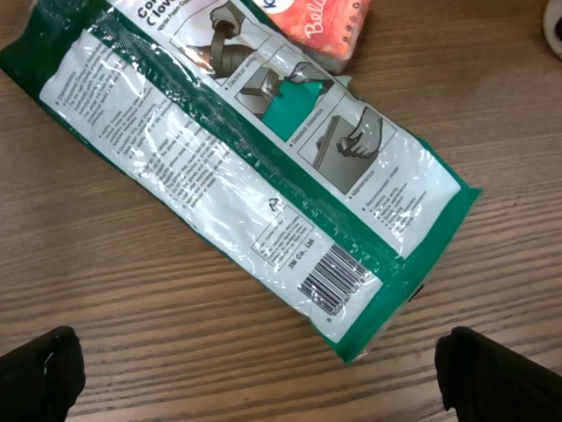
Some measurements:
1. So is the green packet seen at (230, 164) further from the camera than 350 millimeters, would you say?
no
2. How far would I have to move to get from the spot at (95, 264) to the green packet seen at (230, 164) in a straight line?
~111 millimeters
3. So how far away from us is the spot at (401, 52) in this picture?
~286 millimeters
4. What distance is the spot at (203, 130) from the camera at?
~215 millimeters
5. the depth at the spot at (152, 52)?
~209 millimeters
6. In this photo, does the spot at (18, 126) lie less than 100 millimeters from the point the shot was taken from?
no
